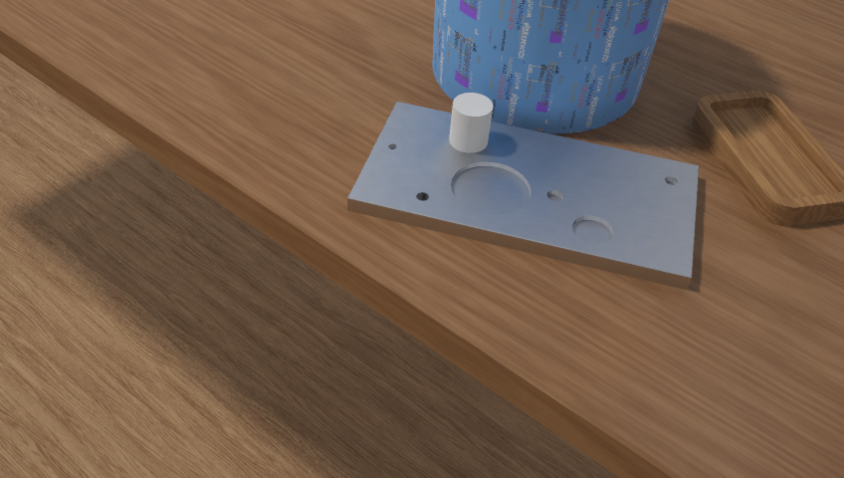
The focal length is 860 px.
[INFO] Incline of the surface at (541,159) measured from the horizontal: 0 deg
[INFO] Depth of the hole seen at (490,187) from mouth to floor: 3 mm
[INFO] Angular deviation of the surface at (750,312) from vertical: 90 deg
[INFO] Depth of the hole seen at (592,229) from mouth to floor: 4 mm
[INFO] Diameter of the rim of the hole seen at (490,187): 50 mm
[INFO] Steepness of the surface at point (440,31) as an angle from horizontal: 88 deg
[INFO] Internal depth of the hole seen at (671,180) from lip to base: 4 mm
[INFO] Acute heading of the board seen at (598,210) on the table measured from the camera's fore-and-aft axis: 78 deg
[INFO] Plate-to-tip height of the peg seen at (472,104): 29 mm
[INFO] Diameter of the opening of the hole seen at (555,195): 10 mm
